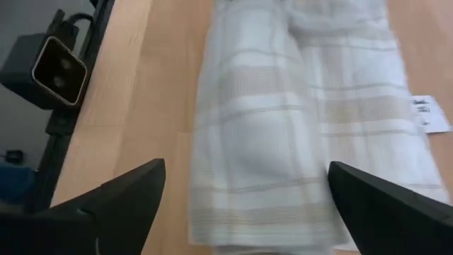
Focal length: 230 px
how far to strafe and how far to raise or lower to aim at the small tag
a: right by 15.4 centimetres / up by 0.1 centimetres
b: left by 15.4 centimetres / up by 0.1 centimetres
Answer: a
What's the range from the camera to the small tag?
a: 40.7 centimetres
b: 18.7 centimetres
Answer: b
